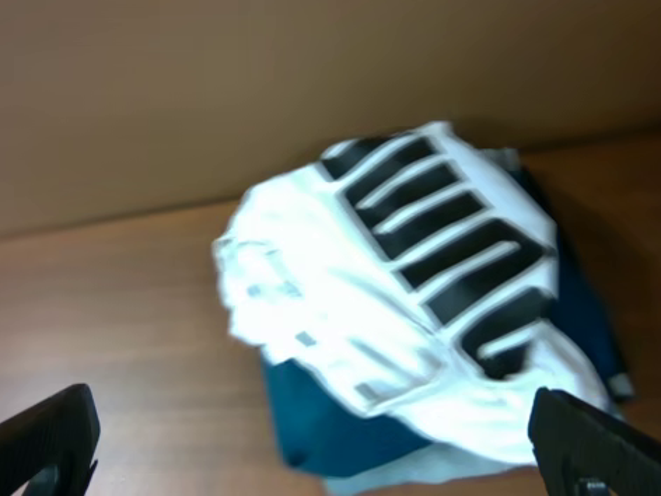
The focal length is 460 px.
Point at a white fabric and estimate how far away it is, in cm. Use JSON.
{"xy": [319, 301], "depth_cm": 32.9}
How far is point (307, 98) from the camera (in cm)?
39.4
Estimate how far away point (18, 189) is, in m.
0.490
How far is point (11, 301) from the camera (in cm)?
53.4
